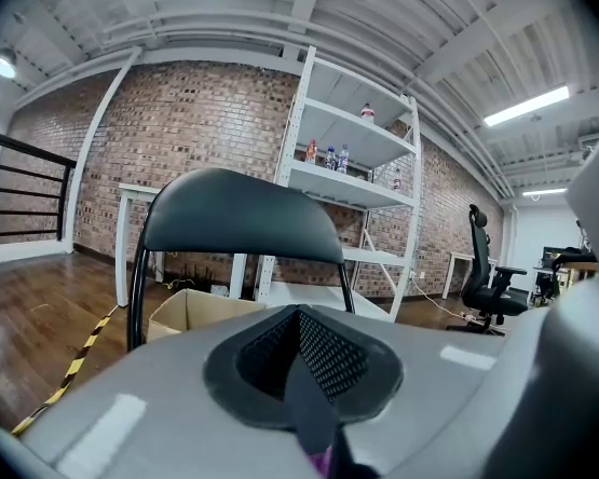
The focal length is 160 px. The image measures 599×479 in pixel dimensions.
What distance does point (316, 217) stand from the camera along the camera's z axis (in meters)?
0.417

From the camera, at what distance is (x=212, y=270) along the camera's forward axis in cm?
129.8

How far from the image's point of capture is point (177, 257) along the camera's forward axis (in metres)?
1.208

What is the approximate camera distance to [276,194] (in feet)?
1.211

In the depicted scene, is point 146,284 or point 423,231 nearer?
point 146,284

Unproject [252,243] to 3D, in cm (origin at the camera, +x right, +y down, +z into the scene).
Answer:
(-9.3, 0.8, 31.2)

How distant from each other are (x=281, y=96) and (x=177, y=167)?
4.033ft

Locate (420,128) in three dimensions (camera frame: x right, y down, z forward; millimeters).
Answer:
(1826, -1616, 1805)

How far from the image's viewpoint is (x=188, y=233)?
0.233 m

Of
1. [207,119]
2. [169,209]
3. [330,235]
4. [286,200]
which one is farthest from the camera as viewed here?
[207,119]

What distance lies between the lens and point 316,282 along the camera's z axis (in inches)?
60.40

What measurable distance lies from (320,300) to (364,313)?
1.104 ft

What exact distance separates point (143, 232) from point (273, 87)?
188.7cm

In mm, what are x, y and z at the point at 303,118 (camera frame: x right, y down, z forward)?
(34, -812, 927)

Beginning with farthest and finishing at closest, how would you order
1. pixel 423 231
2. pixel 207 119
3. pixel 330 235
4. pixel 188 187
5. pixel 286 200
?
pixel 423 231
pixel 207 119
pixel 330 235
pixel 286 200
pixel 188 187

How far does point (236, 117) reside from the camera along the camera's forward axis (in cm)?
122.9

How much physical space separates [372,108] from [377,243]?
1.346 meters

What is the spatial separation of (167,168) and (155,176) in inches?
5.31

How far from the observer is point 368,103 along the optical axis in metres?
1.068

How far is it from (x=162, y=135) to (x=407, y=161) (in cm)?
279.6

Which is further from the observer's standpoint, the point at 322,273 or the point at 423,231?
the point at 423,231

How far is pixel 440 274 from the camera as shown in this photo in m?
2.140
